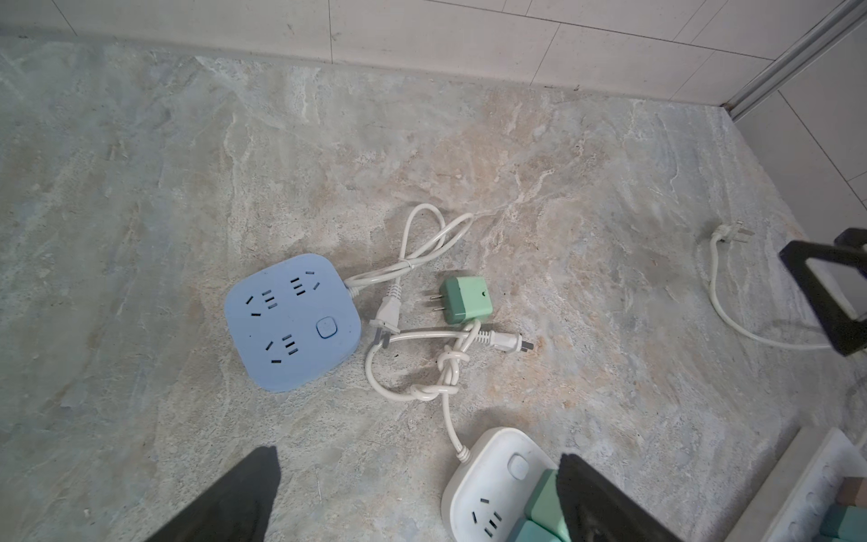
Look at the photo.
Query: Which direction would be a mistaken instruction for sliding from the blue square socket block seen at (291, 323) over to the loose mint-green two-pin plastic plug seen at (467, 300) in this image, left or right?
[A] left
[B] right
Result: [A] left
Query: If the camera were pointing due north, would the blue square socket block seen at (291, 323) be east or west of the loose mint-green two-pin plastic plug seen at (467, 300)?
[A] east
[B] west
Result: [B] west
